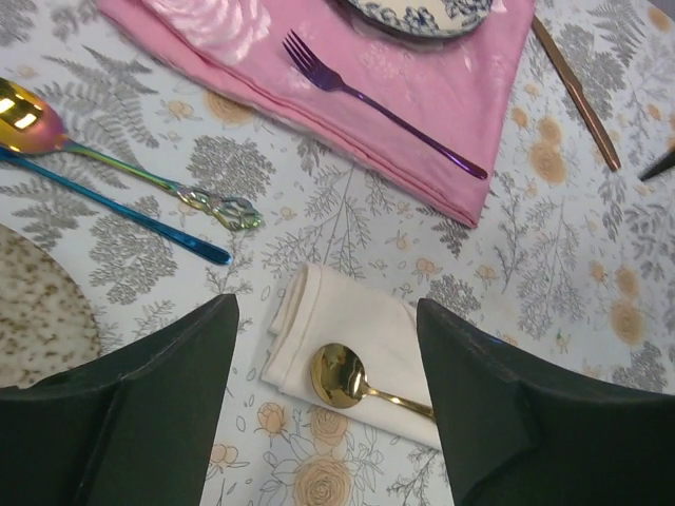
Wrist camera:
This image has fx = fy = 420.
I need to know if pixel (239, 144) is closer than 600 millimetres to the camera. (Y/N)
Y.
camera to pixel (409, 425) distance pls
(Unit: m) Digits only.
0.291
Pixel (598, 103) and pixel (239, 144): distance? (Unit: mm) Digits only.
420
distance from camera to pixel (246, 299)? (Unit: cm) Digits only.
28.5
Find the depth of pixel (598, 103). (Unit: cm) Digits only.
47.2
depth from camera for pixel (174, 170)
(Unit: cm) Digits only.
29.5
